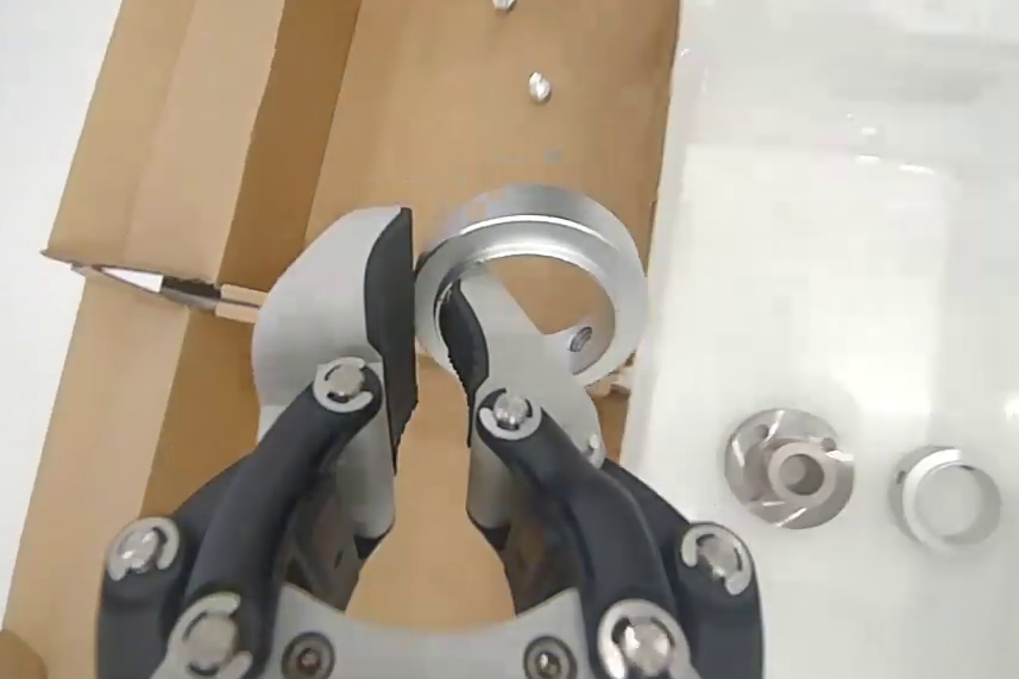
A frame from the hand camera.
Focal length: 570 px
Hit the steel flanged bushing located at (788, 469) from its right side, as seen in the image: would it move toward the picture's middle?
Yes
Moving sideways, through which edge could the box located at (308, 55) leave the frame only after the longer trip: right or left?
Right
